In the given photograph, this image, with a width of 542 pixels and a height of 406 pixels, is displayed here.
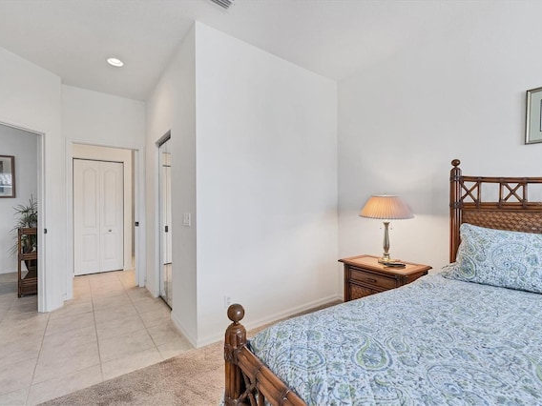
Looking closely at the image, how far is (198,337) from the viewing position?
2346mm

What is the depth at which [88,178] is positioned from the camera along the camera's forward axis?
4711 mm

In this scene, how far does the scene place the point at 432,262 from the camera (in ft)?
8.61

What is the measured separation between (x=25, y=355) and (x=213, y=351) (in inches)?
60.4

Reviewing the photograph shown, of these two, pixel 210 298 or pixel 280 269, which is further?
pixel 280 269

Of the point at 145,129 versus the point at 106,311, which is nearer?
the point at 106,311

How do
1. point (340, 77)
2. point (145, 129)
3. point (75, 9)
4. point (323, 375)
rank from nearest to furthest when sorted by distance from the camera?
point (323, 375) < point (75, 9) < point (340, 77) < point (145, 129)

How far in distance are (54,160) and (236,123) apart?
2.44 m

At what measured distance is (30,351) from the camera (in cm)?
226

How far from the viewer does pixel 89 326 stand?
275 cm

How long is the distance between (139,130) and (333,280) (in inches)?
139

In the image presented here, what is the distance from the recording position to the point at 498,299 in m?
1.47

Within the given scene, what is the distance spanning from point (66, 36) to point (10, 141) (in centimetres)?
334

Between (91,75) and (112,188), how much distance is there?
221 cm

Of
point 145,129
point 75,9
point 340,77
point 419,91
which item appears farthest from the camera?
point 145,129

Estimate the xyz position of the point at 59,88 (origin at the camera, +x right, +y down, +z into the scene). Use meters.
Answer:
(-2.64, -1.43, 3.33)

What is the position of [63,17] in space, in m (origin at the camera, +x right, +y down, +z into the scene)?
(-1.76, -1.57, 2.26)

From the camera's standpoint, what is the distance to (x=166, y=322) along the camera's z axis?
285 cm

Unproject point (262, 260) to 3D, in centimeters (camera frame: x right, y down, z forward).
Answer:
(-9, 59, 279)

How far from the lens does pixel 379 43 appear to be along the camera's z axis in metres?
2.68

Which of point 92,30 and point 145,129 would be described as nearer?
point 92,30

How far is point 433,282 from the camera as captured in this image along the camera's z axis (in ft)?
5.86

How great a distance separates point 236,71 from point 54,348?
2976mm
